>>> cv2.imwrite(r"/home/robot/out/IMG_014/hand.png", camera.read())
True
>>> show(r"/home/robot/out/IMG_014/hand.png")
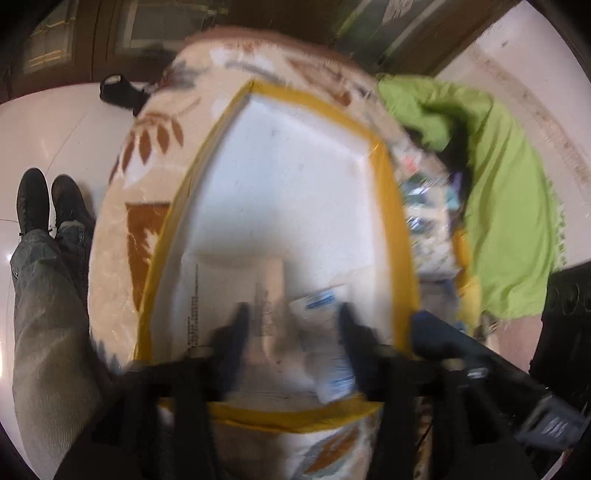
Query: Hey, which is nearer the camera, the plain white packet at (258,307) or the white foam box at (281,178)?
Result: the plain white packet
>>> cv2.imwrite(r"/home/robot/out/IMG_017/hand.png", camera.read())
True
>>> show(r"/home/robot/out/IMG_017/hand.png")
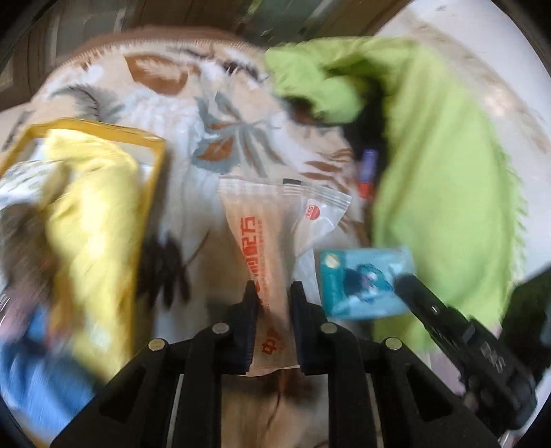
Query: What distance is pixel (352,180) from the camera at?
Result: 0.313 m
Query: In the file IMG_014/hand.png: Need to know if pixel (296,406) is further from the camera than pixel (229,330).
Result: yes
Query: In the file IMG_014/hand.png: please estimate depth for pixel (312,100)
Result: 0.227 m
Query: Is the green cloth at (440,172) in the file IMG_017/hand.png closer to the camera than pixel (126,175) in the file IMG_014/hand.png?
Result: no
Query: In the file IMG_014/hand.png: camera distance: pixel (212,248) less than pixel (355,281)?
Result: yes
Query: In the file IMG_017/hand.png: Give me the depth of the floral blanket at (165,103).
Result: 0.208 m
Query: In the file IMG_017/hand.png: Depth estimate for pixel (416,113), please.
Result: 0.220 m
